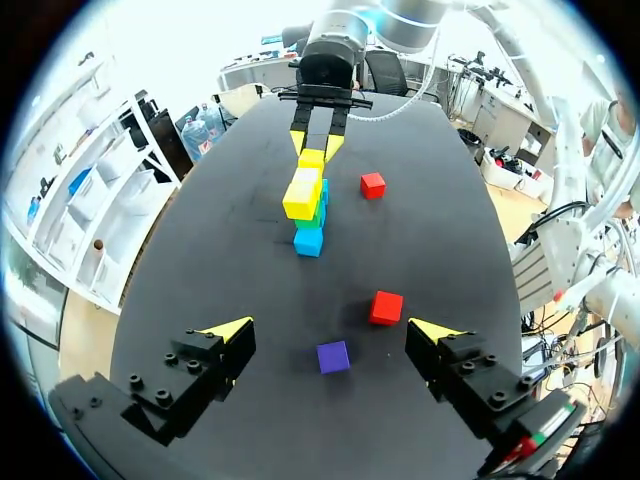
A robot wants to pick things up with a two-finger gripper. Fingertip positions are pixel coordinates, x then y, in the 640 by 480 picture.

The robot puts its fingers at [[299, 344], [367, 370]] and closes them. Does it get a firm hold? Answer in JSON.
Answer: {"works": true}

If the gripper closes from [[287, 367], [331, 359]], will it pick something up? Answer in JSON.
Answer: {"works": false, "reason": "finger_hits_object"}

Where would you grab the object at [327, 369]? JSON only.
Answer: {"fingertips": [[310, 361], [355, 353]]}

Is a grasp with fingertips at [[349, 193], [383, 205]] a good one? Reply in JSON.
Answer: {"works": false, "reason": "slips"}

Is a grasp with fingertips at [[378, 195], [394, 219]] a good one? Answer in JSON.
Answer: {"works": false, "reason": "finger_hits_object"}

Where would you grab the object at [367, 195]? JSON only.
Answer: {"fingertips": [[359, 177], [379, 206]]}

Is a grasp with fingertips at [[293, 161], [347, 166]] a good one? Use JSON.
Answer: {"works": false, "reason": "off_balance"}

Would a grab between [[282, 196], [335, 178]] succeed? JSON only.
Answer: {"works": true}

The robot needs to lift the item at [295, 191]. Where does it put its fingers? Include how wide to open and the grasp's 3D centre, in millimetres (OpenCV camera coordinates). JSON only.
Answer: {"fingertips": [[288, 179], [332, 207]], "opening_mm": 81, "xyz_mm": [-27, -68, 263]}

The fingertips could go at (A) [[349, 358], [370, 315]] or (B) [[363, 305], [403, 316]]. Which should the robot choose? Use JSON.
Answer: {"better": "B", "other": "finger_hits_object"}

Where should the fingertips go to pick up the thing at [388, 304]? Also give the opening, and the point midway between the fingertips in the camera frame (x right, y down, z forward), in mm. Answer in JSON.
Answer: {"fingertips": [[362, 307], [404, 315]], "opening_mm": 52, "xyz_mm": [64, 79, 235]}

